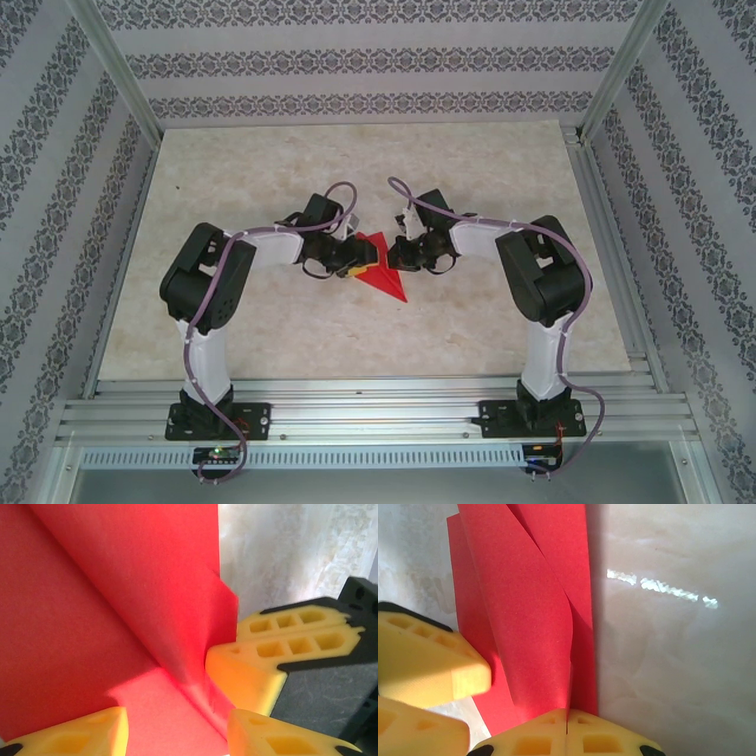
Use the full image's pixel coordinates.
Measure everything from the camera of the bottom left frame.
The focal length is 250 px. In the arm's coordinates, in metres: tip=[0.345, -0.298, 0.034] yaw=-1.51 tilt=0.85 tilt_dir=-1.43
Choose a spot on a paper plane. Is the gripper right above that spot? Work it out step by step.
Paper plane: at (73, 601)
Where the gripper would land: (159, 707)
Offset right in the image ≈ -0.027 m
Offset up in the image ≈ 0.049 m
Image right, in the arm's axes = (cos(yaw), sin(yaw)) = (cos(-1.51), sin(-1.51)) = (0.061, -0.998)
Image up, in the arm's axes = (-sin(yaw), cos(yaw)) = (0.998, 0.061)
Move = offset right · image right + offset up · image up = -0.027 · (0.061, -0.998) + 0.049 · (0.998, 0.061) = (0.047, 0.030) m
Target = tip + move = (0.345, -0.298) + (0.047, 0.030) = (0.392, -0.268) m
Length of the move = √(0.047² + 0.030²) = 0.056 m
Lined up (within 0.02 m)? 0.056 ≥ 0.02, so no
